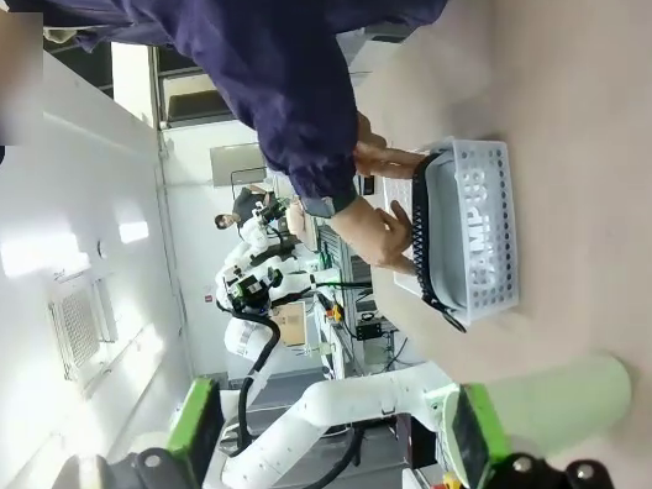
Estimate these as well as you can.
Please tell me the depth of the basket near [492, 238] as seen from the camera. 0.50 m
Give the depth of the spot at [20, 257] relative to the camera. 2.21 m
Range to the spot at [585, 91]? 0.33 m
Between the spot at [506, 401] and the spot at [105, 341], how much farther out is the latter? 2.93 m
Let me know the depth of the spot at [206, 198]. 5.78 m
